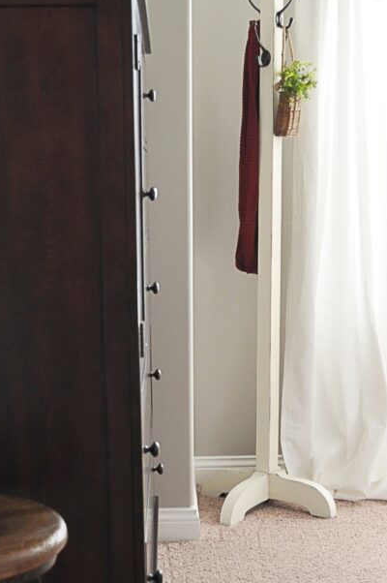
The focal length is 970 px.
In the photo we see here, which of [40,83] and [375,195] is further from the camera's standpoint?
[375,195]

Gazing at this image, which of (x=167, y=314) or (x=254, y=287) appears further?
(x=254, y=287)

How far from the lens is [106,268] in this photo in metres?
1.71

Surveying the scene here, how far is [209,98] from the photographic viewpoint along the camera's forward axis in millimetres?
3717

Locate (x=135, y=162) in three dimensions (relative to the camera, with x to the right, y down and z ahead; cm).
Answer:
(-10, -23, 172)

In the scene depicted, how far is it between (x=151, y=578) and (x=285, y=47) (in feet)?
7.00

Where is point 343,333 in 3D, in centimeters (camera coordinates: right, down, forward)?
(57, 16, 368)

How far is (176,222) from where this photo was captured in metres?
3.06

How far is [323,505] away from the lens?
11.1ft

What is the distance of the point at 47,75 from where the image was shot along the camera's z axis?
168 centimetres

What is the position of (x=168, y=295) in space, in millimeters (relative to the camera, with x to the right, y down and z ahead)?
(-77, 14, 3063)

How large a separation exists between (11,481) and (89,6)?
0.84m

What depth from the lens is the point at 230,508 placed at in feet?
10.9

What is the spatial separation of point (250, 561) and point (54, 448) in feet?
4.66

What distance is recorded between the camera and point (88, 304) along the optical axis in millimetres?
1721

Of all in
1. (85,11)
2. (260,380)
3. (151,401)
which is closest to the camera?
(85,11)

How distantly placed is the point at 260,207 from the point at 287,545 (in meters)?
1.16

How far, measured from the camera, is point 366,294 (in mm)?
3644

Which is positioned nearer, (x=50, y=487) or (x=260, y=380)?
(x=50, y=487)

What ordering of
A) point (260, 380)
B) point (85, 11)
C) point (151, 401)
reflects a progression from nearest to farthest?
1. point (85, 11)
2. point (151, 401)
3. point (260, 380)

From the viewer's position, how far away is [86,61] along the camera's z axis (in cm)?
168

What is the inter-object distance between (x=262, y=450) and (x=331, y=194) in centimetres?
100

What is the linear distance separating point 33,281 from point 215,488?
6.87 ft
